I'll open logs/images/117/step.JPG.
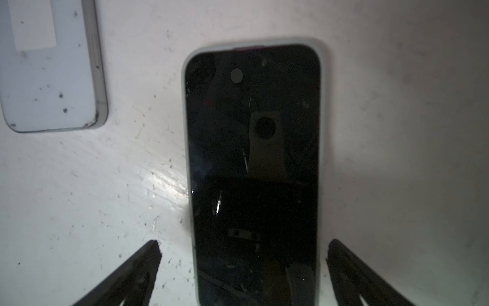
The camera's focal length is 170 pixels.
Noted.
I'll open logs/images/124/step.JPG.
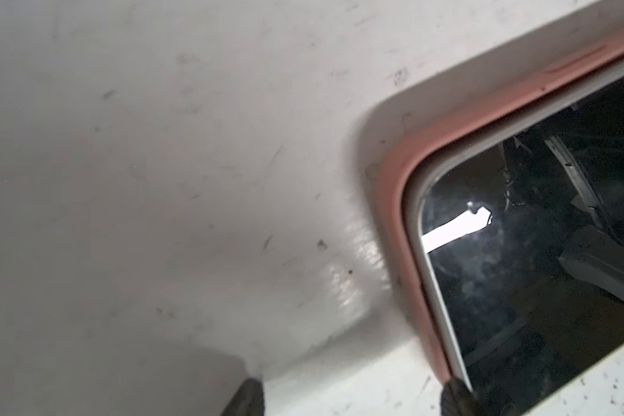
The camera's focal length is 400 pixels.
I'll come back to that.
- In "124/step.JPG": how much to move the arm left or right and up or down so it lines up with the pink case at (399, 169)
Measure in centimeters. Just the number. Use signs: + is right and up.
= +1.2, +4.9
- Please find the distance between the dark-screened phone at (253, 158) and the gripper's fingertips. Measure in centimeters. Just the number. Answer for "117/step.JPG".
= 4.6
